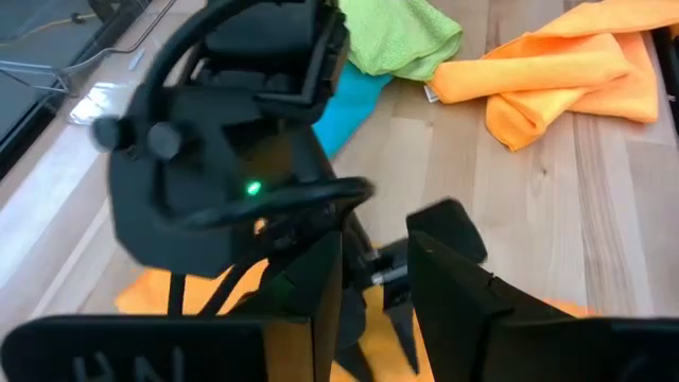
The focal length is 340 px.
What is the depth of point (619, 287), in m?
0.277
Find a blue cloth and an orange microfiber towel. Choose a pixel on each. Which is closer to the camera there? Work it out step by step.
Blue cloth: pixel (352, 104), depth ≈ 38.4 cm
Orange microfiber towel: pixel (576, 68), depth ≈ 34.7 cm
Compare the depths: 34.7 < 38.4
Closer to the camera: orange microfiber towel
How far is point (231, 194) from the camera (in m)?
0.136
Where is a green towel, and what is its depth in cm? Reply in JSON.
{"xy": [406, 37], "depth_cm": 39.2}
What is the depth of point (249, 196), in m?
0.136
